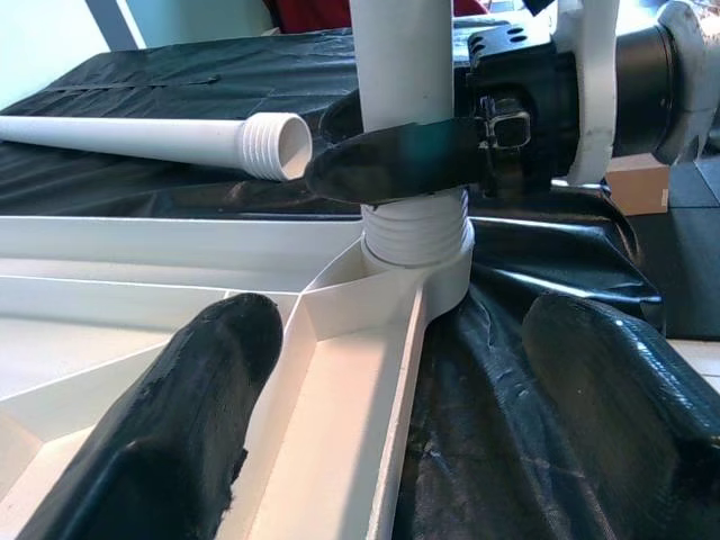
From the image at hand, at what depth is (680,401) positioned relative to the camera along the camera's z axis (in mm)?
61

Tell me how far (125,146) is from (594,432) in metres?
0.410

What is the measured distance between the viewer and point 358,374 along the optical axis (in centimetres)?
19.4

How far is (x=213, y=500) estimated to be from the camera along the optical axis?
0.069 m

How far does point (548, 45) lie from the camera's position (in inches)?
6.09

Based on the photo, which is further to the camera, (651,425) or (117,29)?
(117,29)

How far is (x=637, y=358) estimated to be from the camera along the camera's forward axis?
0.069 m

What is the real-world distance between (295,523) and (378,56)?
16.4 centimetres

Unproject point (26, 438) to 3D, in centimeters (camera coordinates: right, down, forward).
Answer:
(-13.6, 6.8, 18.5)

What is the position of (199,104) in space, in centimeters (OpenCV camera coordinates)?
(-16.8, -17.1, 47.2)

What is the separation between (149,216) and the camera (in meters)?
0.315

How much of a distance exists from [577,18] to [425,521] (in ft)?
0.571

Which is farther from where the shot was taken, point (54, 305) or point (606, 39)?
point (54, 305)

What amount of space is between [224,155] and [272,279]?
0.140 m

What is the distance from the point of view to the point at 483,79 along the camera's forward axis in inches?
6.38

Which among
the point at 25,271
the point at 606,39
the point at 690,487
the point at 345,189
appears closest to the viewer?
the point at 690,487

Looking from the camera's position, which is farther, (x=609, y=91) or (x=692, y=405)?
(x=609, y=91)

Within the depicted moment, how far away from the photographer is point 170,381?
0.065 m

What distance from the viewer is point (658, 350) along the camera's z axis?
2.77 inches

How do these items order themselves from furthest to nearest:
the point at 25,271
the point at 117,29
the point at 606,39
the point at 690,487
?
1. the point at 117,29
2. the point at 25,271
3. the point at 606,39
4. the point at 690,487

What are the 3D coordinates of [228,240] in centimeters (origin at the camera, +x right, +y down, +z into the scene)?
(-7.2, -1.6, 24.7)

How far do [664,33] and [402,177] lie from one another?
0.098m
